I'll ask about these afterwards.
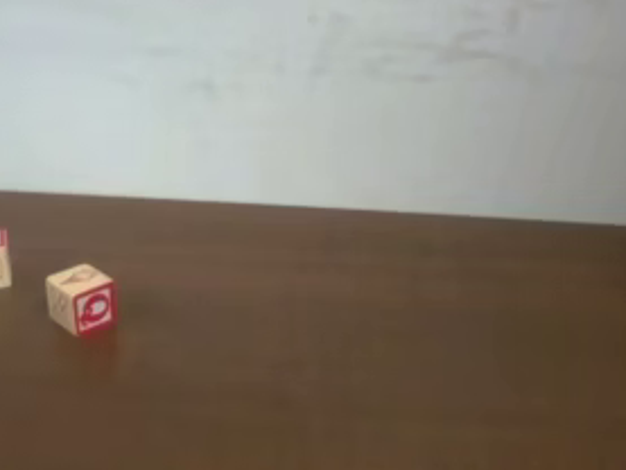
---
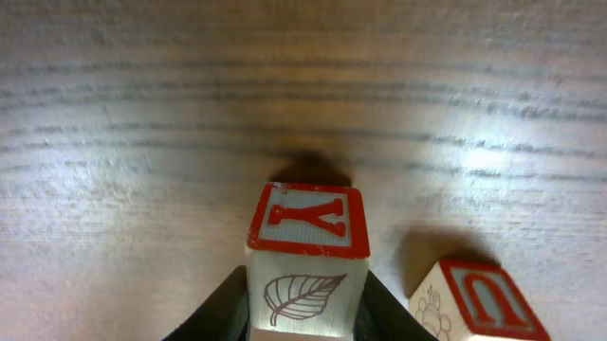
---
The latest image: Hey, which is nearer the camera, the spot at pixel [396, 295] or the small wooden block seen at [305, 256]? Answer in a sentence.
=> Weighing the spot at pixel [396, 295] against the small wooden block seen at [305, 256] for camera distance, the nearer is the small wooden block seen at [305, 256].
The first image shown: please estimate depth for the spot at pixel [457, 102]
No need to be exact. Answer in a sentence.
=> The depth of the spot at pixel [457, 102] is 0.59 m.
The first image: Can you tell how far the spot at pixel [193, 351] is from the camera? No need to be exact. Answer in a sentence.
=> The range from the camera to the spot at pixel [193, 351] is 0.43 m.
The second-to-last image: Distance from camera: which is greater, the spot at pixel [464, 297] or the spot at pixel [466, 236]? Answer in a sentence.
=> Between the spot at pixel [464, 297] and the spot at pixel [466, 236], the object deeper in the scene is the spot at pixel [466, 236].
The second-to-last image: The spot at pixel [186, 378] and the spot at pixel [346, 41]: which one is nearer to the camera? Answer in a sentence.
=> Of the spot at pixel [346, 41] and the spot at pixel [186, 378], the one nearer the lens is the spot at pixel [186, 378].
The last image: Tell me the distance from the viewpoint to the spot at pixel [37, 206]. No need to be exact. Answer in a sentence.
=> From where the picture was taken, the spot at pixel [37, 206] is about 0.10 m away.
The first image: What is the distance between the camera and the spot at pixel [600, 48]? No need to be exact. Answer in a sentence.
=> Along the camera's viewing axis, the spot at pixel [600, 48] is 0.57 m out.
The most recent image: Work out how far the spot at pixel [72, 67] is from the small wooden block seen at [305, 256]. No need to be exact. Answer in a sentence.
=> The distance separating the spot at pixel [72, 67] and the small wooden block seen at [305, 256] is roughly 0.08 m.
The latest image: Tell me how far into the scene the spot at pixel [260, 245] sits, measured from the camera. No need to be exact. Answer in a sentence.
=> The distance between the lens and the spot at pixel [260, 245] is 0.07 m.
